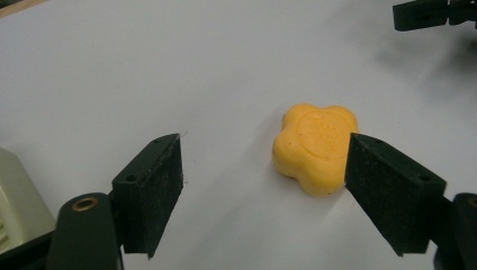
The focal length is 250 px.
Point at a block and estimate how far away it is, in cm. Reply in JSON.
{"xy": [316, 147], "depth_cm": 15.2}
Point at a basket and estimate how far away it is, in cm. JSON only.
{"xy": [17, 197], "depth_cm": 14.7}
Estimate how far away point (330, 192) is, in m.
0.15
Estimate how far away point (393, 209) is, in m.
0.07
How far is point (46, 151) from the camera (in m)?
0.19
